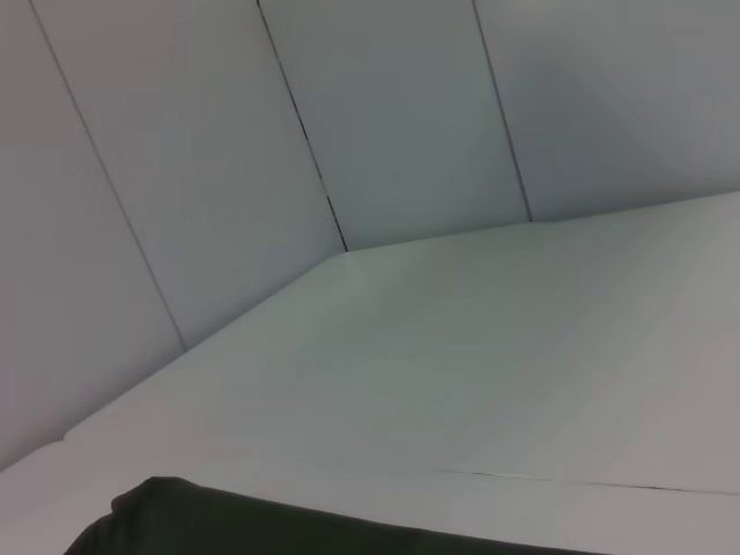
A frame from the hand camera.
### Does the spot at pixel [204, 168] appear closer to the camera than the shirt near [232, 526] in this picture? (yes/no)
No.

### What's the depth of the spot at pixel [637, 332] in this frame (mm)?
Approx. 609 millimetres.

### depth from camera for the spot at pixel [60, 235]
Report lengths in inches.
Approx. 35.9 inches.

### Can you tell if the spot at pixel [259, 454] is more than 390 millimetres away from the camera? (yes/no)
Yes.

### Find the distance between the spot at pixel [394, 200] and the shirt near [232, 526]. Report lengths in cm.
Approx. 73.6 centimetres.

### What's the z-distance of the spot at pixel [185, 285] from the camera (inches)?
Approx. 41.2 inches.

